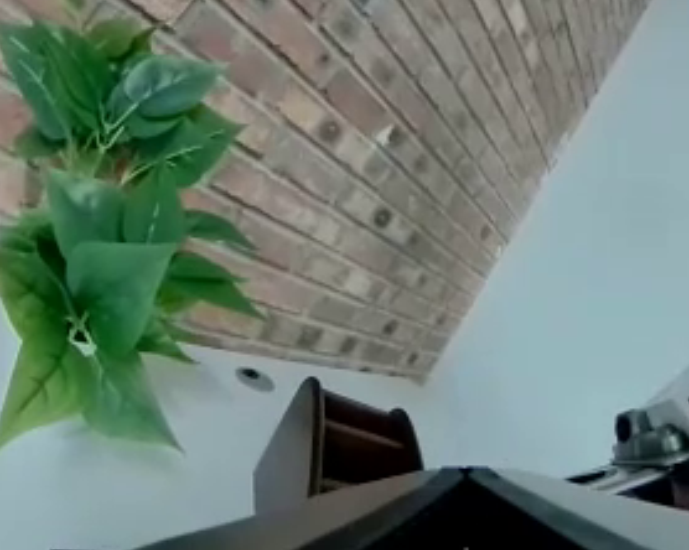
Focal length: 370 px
1. Find the real distance, not the image one, between point 615,162 and point 147,509.
110.0 centimeters
2. Between point 256,258 and point 147,509, which is nearer the lens?
point 147,509
3. Identify whichever of point 491,182 and point 444,26 lies farther from the camera.
point 491,182
